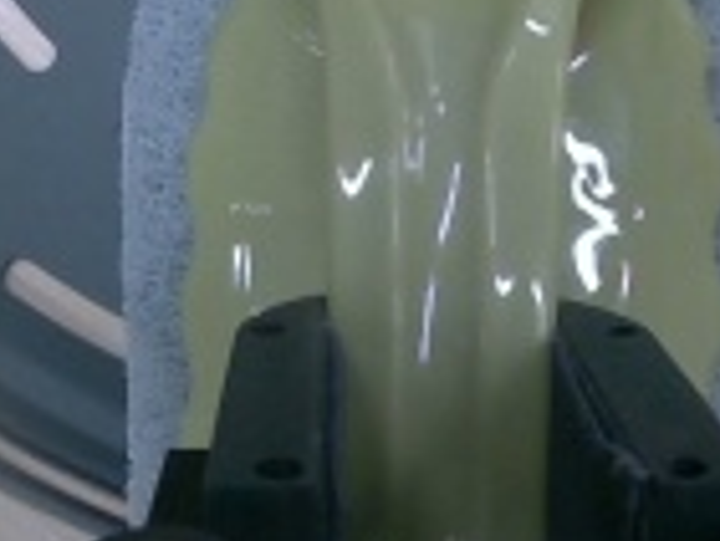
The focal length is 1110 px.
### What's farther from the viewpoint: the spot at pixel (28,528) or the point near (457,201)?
the spot at pixel (28,528)

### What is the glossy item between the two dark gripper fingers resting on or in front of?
It is in front of a pale yellow-green area with a speckled bluish-grey border.

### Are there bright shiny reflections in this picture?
Yes, several white glints.

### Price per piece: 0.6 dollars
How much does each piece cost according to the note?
Each piece costs 0.6 dollars.

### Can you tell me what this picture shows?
A close-up of two dark gripper fingers on either side of a glossy, pale yellow-green item, with a speckled bluish-grey edge and a dark surface with light stripes behind.

